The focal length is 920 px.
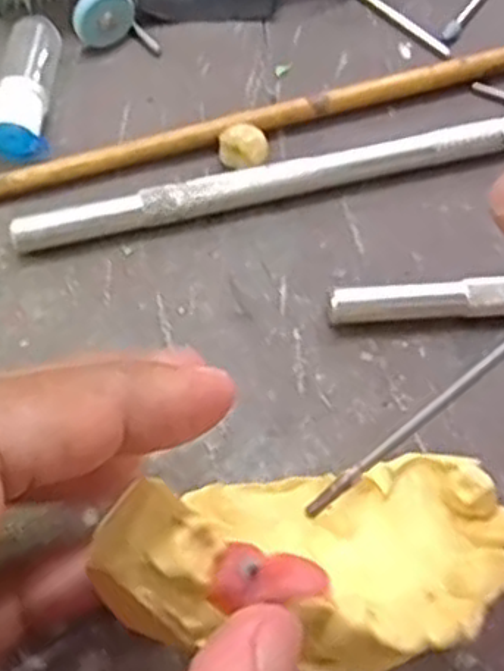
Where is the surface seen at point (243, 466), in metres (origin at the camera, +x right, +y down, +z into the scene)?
(-0.002, 0.025, 0.183)

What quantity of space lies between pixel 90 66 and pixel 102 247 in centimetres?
5.2

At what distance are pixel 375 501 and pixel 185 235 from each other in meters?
0.073

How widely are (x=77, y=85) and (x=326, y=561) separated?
0.127 m

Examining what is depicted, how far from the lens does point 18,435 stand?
11.3cm

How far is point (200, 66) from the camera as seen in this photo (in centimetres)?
22.4

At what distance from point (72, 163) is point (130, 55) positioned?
39 mm

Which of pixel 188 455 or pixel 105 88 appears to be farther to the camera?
pixel 105 88

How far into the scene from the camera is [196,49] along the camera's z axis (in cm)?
22.6

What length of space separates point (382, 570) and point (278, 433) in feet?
0.121

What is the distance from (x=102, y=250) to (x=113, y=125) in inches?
1.37

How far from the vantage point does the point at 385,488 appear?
16.8 centimetres

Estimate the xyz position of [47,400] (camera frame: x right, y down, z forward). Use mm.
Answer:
(-26, 8, 118)

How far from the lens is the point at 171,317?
0.638 feet

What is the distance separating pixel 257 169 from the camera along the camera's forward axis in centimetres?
20.3

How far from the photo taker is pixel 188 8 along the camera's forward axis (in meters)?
0.230

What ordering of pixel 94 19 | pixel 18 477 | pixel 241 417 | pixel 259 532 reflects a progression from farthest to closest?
1. pixel 94 19
2. pixel 241 417
3. pixel 259 532
4. pixel 18 477

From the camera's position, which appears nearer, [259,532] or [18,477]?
[18,477]

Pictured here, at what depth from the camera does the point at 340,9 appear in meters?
0.235

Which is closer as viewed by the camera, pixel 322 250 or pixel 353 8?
pixel 322 250

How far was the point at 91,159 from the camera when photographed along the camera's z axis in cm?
20.3

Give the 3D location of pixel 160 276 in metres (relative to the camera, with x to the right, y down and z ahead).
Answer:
(-0.020, -0.013, 0.198)

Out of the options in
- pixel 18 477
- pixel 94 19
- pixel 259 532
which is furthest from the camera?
pixel 94 19
